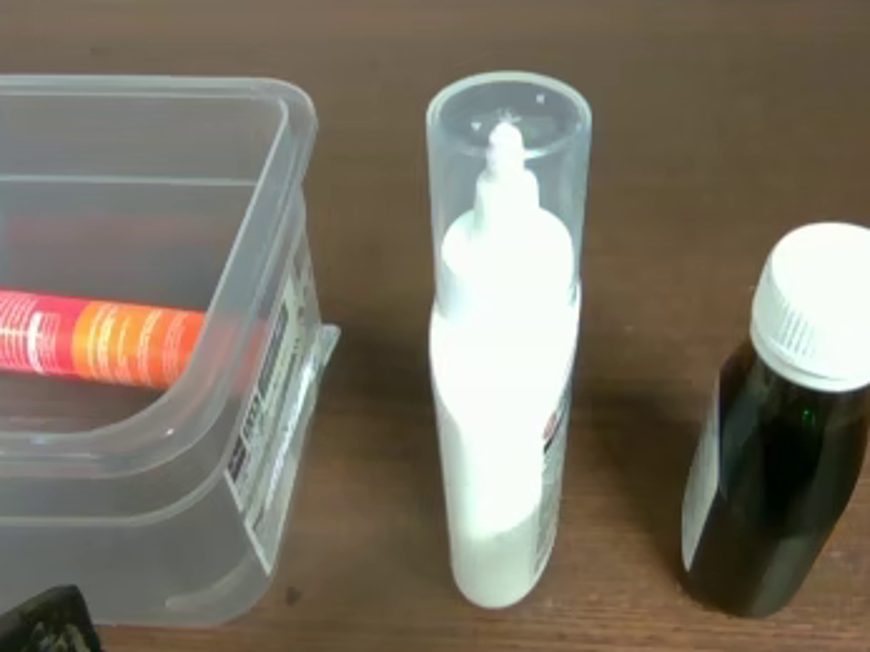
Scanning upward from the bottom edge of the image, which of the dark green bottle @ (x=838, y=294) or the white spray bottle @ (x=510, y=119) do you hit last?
the white spray bottle
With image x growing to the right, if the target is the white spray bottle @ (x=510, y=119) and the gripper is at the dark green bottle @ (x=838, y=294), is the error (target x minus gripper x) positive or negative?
negative
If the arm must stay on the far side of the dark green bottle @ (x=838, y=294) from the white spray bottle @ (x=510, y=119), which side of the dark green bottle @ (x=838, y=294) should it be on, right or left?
right
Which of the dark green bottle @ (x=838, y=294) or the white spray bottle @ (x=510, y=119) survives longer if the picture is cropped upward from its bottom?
the white spray bottle
